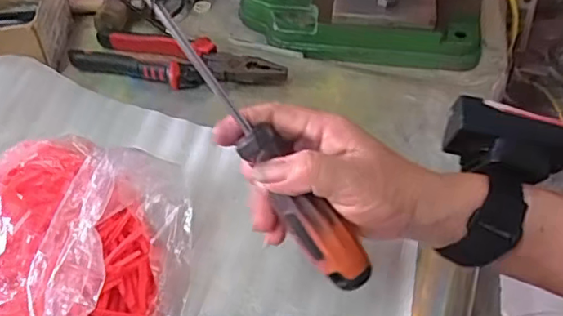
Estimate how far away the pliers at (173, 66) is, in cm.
58.2
